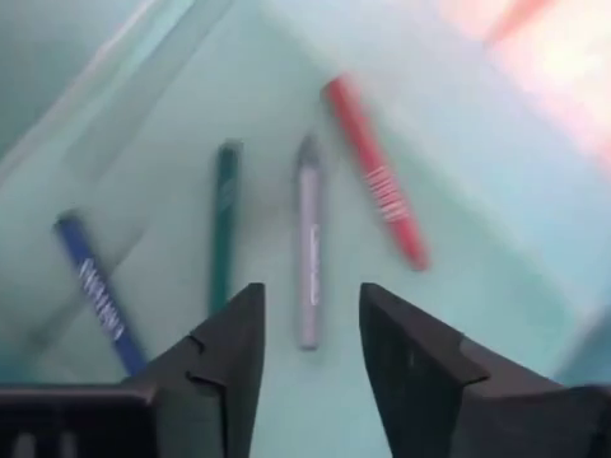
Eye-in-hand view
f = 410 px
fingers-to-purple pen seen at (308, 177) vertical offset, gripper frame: Up: 1.9 centimeters
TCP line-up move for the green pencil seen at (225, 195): Left: 3.3 centimeters, up: 1.3 centimeters
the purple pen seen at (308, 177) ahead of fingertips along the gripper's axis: 7.1 centimeters
